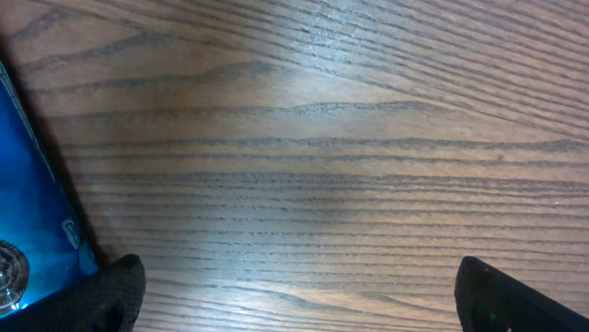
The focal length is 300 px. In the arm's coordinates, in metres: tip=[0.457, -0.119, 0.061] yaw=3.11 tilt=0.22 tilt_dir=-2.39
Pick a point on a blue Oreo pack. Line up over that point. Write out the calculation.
Blue Oreo pack: pixel (46, 253)
Going straight down, the gripper lands at: (275, 193)
Offset right in the picture ≈ -0.099 m
Offset up in the picture ≈ -0.011 m
Picture right, in the arm's axes = (cos(yaw), sin(yaw)) = (cos(3.11), sin(3.11)) = (-1.000, 0.032)
Picture up, in the arm's axes = (-sin(yaw), cos(yaw)) = (-0.032, -1.000)
Move = offset right * picture right + offset up * picture up = -0.099 * (-1.000, 0.032) + (-0.011) * (-0.032, -1.000) = (0.099, 0.008) m
Target = tip + move = (0.457, -0.119) + (0.099, 0.008) = (0.556, -0.111) m
Length of the move = sqrt(0.099^2 + 0.008^2) = 0.099 m
Lined up before moving (within 0.02 m)? 0.099 >= 0.02, so no
